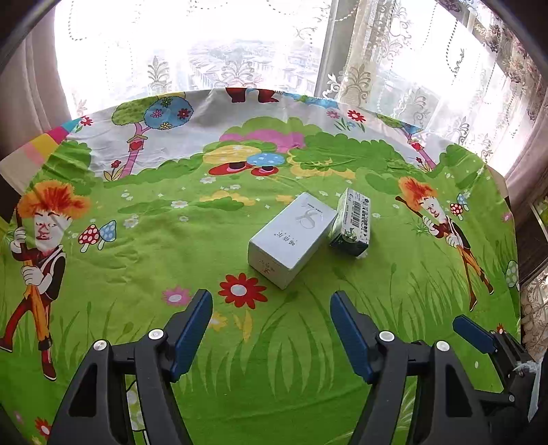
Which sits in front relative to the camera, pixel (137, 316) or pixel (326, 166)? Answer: pixel (137, 316)
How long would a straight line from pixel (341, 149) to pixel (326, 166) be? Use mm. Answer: about 76 mm
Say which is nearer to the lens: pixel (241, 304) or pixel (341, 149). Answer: pixel (241, 304)
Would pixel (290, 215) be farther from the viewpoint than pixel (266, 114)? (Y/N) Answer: N
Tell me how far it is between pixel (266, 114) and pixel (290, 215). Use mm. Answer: about 274 mm
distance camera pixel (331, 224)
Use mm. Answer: about 196 mm
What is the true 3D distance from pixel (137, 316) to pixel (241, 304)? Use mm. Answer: about 94 mm
